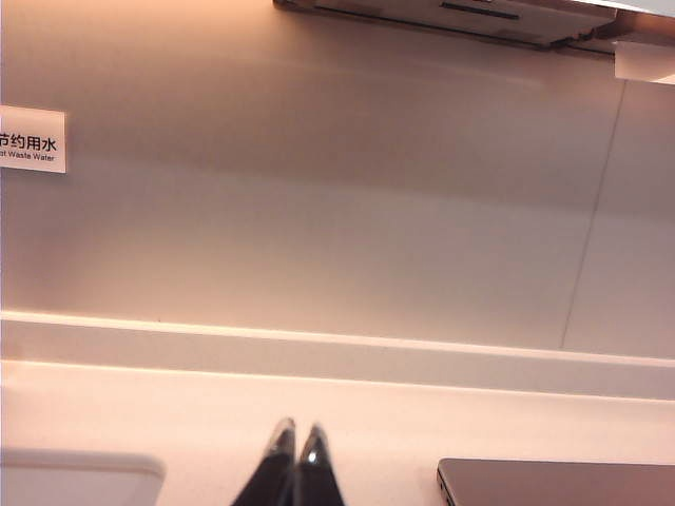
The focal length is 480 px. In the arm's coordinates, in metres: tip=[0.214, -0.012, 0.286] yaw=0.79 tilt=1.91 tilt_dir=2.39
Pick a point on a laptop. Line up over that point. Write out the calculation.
Laptop: at (558, 482)
Where the gripper would land: below the picture
Error right in the picture ≈ 0.208 m
Error up in the picture ≈ 0.280 m
Picture right, in the arm's axes = (cos(yaw), sin(yaw)) = (cos(0.79), sin(0.79)) = (0.704, 0.710)
Picture up, in the arm's axes = (-sin(yaw), cos(yaw)) = (-0.710, 0.704)
Move = error right × picture right + error up × picture up = 0.208 × (0.704, 0.710) + 0.280 × (-0.710, 0.704) = (-0.052, 0.345) m
New position = tip + move = (0.214, -0.012) + (-0.052, 0.345) = (0.162, 0.333) m
Distance to move = √((-0.052)² + 0.345²) = 0.349 m
Lined up before moving (within 0.02 m)? 0.349 ≥ 0.02, so no
